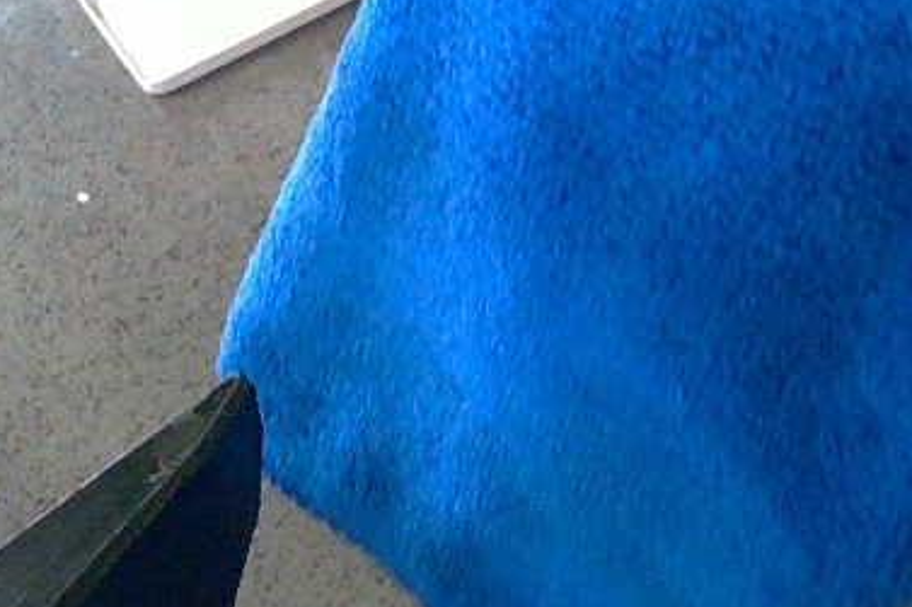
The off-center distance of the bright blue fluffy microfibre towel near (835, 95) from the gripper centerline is 14 mm right.
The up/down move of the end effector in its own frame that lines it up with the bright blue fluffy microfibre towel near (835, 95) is 37 mm up.
